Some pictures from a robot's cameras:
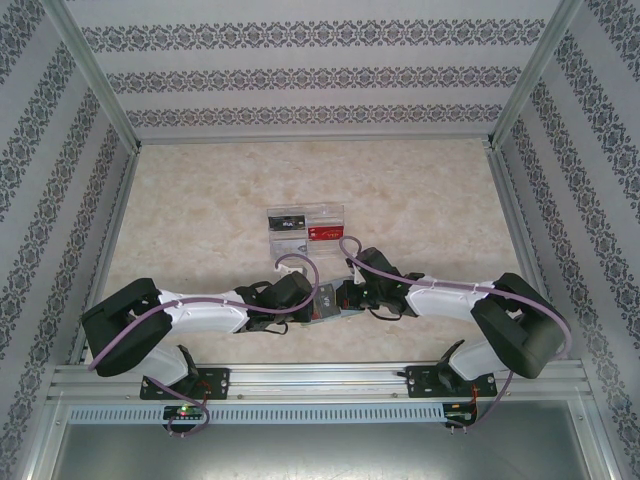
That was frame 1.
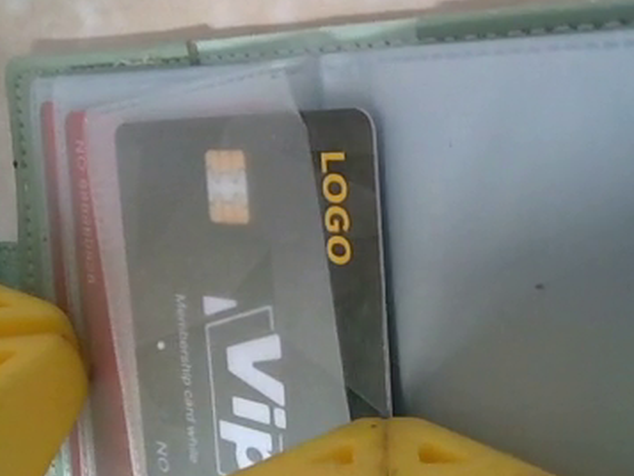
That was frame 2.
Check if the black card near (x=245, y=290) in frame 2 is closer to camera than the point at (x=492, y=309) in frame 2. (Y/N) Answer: N
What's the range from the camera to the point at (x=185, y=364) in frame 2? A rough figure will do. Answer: The camera is 12 cm from the point at (x=185, y=364) in frame 2.
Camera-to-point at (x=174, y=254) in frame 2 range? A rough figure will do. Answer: Looks like 12 cm.
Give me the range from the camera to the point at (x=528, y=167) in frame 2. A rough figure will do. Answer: I'd estimate 8 cm.
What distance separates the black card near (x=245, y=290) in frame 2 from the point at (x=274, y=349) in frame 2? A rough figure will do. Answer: I get 1 cm.
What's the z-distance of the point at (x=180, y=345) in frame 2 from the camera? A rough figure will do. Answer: About 12 cm from the camera.
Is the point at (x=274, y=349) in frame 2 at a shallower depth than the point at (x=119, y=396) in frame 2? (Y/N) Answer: Y
